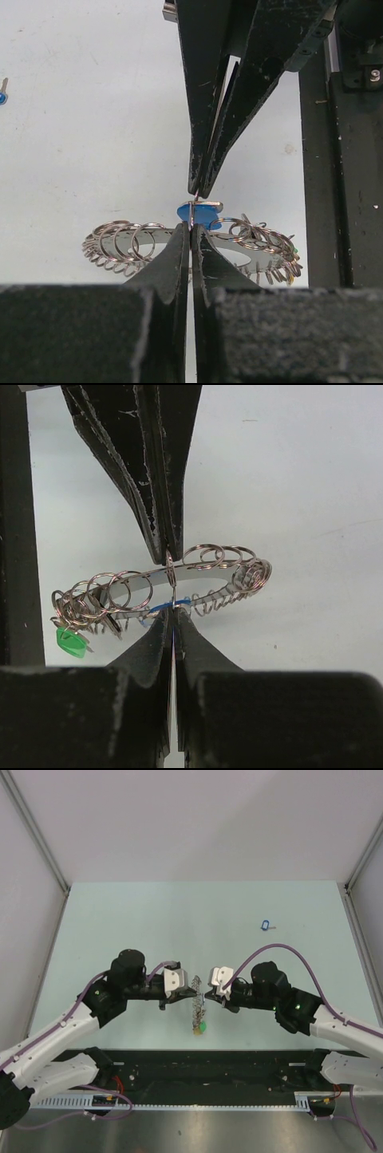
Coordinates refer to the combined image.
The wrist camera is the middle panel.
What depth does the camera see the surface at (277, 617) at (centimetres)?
Around 38.3 centimetres.

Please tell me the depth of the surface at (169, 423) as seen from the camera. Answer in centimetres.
Around 10.6 centimetres.

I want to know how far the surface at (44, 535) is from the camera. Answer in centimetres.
Looks like 34.2 centimetres.

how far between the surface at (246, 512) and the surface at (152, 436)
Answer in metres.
~0.331 metres

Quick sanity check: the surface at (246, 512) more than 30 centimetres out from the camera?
yes

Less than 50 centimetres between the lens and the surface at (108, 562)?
yes

